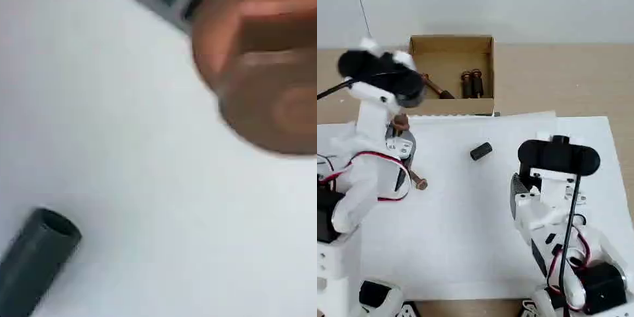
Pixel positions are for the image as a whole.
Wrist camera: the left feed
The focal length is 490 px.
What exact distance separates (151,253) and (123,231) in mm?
23

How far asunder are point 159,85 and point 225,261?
0.124 meters

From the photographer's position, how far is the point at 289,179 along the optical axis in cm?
32.1

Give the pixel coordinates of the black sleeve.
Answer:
(28, 266)

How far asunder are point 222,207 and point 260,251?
0.117 feet

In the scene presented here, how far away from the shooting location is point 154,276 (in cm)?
30.9

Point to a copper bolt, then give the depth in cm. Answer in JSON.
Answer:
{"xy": [300, 61], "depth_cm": 6.5}

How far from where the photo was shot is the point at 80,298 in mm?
307

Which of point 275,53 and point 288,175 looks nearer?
point 275,53

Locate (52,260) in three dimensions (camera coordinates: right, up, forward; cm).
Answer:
(-6.4, -6.2, 30.1)

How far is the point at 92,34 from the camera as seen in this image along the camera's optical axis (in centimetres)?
34.6

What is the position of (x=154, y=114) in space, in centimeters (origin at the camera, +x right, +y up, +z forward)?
(-0.3, 3.0, 33.2)

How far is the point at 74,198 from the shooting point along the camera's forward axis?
32.1cm

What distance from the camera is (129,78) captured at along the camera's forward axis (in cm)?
33.8

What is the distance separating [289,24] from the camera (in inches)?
2.62

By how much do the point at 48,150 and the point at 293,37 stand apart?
0.278 metres

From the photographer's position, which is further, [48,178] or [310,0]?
[48,178]

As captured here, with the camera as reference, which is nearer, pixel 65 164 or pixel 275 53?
pixel 275 53

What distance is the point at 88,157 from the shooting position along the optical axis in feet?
1.072
